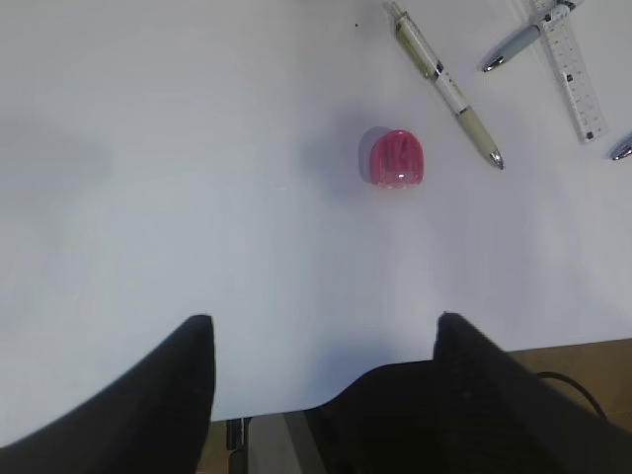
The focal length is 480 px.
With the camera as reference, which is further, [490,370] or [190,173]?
[190,173]

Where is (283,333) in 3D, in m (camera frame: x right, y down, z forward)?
(-0.023, 0.079, 0.342)

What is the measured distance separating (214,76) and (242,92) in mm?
21

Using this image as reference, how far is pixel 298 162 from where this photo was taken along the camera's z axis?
13.69 inches

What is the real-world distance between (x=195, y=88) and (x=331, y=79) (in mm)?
97

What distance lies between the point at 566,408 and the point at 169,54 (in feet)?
1.057

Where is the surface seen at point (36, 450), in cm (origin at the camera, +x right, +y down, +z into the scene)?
(-3.8, 3.1, 6.6)

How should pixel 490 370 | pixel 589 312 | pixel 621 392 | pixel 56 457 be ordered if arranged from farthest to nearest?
pixel 621 392 > pixel 589 312 > pixel 490 370 > pixel 56 457

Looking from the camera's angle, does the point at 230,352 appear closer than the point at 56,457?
No

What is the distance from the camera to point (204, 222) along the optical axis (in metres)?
0.333

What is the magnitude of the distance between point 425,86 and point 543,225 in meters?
0.145

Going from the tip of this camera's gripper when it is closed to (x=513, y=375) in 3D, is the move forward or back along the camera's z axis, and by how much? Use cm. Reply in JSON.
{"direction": "back", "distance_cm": 3.3}

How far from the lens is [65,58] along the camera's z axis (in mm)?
318

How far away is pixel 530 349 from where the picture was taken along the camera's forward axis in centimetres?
38.4

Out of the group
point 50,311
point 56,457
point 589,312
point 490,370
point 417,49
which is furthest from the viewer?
point 589,312

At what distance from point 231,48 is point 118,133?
0.317 ft

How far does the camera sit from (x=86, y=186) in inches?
12.52

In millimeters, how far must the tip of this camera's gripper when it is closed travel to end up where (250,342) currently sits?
228

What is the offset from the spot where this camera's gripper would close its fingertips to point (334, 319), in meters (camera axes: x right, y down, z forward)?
(0.010, 0.039, 0.230)

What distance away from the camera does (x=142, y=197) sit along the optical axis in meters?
0.325

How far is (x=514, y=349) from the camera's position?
37.9 cm

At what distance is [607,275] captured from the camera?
1.307 ft

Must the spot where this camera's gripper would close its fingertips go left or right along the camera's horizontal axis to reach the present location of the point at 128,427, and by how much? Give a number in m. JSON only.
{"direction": "left", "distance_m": 0.030}

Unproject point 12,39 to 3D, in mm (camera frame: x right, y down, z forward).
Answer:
(-194, -116, 311)

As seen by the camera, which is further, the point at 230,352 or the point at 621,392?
the point at 621,392

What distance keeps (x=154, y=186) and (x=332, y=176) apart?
0.123 m

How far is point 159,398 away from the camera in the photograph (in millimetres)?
83
